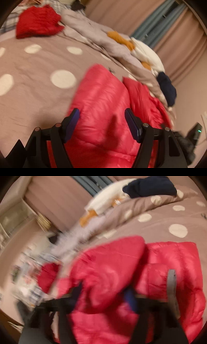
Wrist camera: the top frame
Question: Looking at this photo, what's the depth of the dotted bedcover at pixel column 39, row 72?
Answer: It's 15.3 centimetres away.

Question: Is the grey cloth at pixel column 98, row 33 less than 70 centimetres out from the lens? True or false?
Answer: true

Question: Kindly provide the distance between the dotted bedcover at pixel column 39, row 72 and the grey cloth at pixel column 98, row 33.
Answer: Looks like 56.3 centimetres.

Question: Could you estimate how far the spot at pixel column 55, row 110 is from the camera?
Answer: The spot at pixel column 55, row 110 sits about 13.3 centimetres away.

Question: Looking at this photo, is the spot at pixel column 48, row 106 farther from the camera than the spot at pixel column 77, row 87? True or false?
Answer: false

